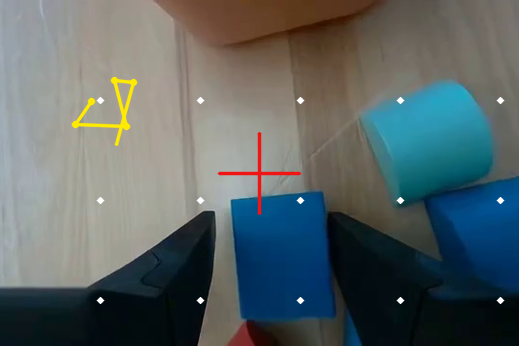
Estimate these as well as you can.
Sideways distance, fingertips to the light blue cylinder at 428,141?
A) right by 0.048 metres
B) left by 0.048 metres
A
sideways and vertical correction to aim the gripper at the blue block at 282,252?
Right by 0.003 metres, down by 0.002 metres.
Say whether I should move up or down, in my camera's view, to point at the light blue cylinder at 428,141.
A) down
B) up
B
